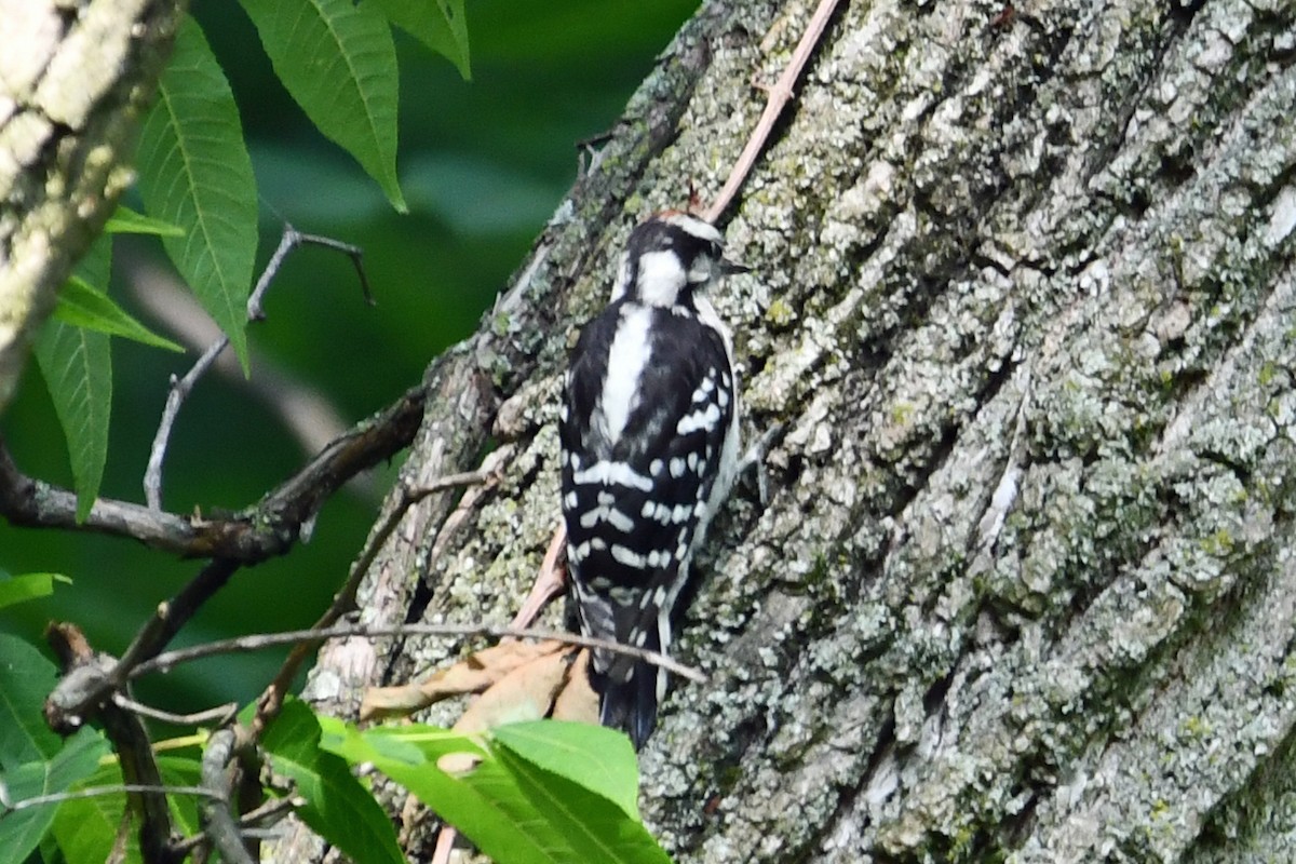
The dry brown leaf near (x=454, y=680) is how far from the camera in cm? Number only.
Answer: 69.4
The green leaf near (x=203, y=181) is how far from the camera in cm? Number only.
Answer: 54.5
The thin twig near (x=406, y=629) is how far from the camera in cm? Number only.
Answer: 50.1
The spot at pixel (x=1220, y=77) is how far from the camera in cm? Number only.
Answer: 73.1
The spot at pixel (x=1220, y=474) is how far from the camera in cm? Number only.
Answer: 68.5
The spot at pixel (x=585, y=508) is how far from the camera in cm? Number only.
Answer: 76.2
